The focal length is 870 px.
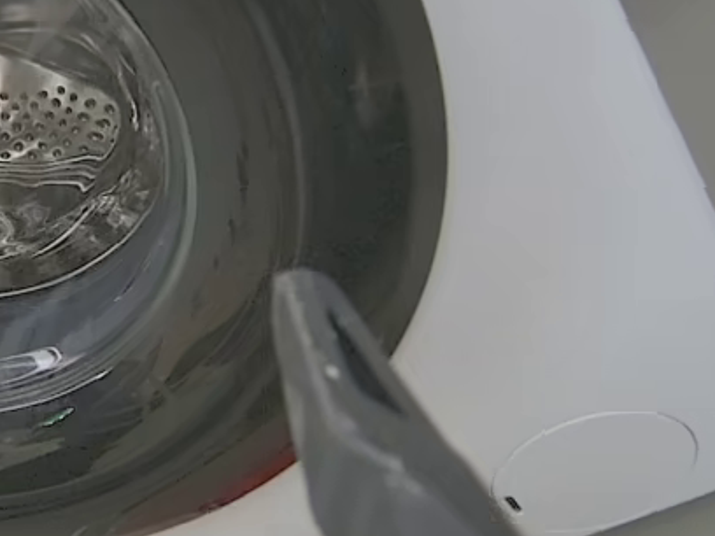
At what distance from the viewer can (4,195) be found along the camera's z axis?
0.44m

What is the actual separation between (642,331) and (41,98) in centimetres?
33.6

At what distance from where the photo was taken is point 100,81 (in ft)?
1.31

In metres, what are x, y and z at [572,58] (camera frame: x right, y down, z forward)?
(0.086, -0.089, 0.403)

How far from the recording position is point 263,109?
0.36 meters

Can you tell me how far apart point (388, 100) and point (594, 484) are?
0.34 m

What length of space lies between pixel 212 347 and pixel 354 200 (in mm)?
107

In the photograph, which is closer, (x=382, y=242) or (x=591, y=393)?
(x=382, y=242)

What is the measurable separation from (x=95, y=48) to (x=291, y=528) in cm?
34.3

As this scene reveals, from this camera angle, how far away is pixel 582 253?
0.47 meters

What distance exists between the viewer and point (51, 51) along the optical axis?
390mm

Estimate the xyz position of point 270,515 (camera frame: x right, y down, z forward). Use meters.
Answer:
(-0.055, 0.158, 0.571)

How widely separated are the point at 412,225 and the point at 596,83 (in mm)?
102

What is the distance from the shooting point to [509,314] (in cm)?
49.2

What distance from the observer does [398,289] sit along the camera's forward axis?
1.334ft

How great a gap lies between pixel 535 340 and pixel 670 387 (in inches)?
3.54

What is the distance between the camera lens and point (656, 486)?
0.60 metres

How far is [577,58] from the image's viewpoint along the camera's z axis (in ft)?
1.32

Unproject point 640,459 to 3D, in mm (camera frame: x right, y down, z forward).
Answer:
(160, 112, 584)

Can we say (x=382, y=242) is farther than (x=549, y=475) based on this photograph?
No

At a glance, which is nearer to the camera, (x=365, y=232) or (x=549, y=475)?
(x=365, y=232)
